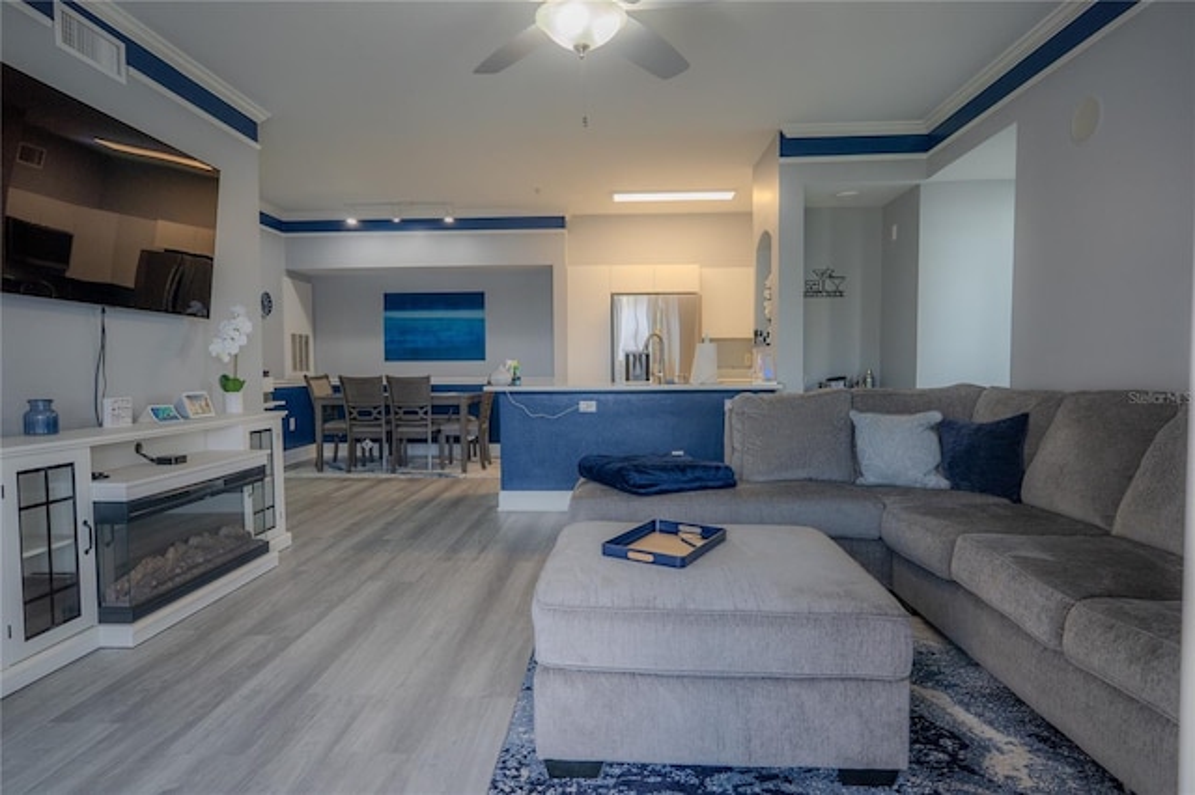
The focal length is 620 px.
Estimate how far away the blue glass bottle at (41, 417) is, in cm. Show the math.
Opposite edges: (41, 398), (41, 436)
True size ≈ 14.6 cm
Size in pixels = 436 − 398 = 38 px
Distance = focal length × true size / size in pixels = 620 × 14.6 / 38 = 238.2 cm
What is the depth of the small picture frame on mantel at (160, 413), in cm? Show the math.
Opposite edges: (137, 419), (183, 417)
True size ≈ 22.5 cm
Size in pixels = √((183 − 137)² + (419 − 417)²) = 46 px
Distance = focal length × true size / size in pixels = 620 × 22.5 / 46 = 303.3 cm
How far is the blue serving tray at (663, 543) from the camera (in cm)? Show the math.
Opposite edges: (602, 554), (726, 533)
True size ≈ 40.2 cm
Size in pixels = √((726 − 602)² + (554 − 533)²) = 126 px
Distance = focal length × true size / size in pixels = 620 × 40.2 / 126 = 197.8 cm
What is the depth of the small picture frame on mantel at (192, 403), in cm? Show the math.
Opposite edges: (174, 405), (213, 405)
True size ≈ 20.7 cm
Size in pixels = 213 − 174 = 39 px
Distance = focal length × true size / size in pixels = 620 × 20.7 / 39 = 329.1 cm
